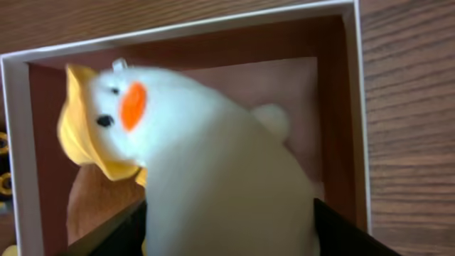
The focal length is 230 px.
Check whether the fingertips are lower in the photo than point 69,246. No.
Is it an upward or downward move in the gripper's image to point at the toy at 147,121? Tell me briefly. Head up to aim at the toy at 147,121.
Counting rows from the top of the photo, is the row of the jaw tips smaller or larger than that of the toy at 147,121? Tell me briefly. The row number is larger for the jaw tips.
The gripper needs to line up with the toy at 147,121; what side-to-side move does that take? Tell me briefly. Maybe 3.2 cm to the left.
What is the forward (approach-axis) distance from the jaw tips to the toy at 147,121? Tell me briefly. About 1.6 cm along the axis.
